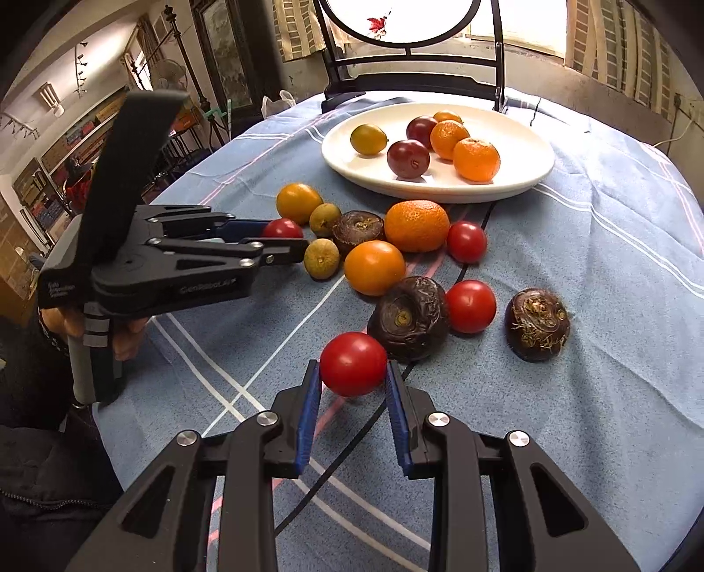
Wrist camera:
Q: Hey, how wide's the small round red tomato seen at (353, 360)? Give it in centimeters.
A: 2.9
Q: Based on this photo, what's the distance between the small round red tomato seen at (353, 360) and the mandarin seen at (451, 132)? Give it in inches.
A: 9.5
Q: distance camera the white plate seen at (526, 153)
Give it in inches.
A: 8.8
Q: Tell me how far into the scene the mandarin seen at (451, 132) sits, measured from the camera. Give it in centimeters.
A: 22.0
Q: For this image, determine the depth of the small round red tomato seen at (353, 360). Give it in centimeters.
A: 11.0
